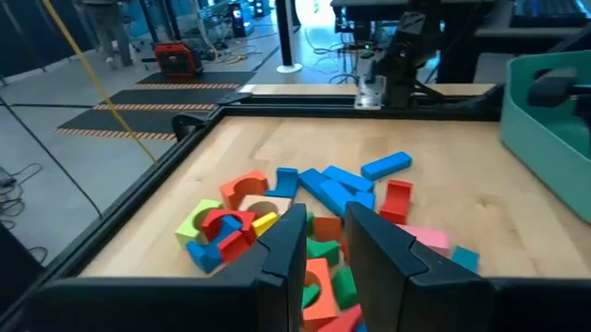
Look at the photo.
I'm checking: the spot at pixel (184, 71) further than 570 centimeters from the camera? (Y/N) N
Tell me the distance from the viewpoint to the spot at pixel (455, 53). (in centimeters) about 79.9 centimeters
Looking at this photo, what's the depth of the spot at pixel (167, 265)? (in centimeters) about 34.7 centimeters
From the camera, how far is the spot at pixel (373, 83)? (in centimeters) about 66.8 centimeters
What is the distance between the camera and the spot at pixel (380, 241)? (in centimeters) about 7.4 centimeters
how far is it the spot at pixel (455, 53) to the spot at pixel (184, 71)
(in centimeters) about 362.1 centimeters
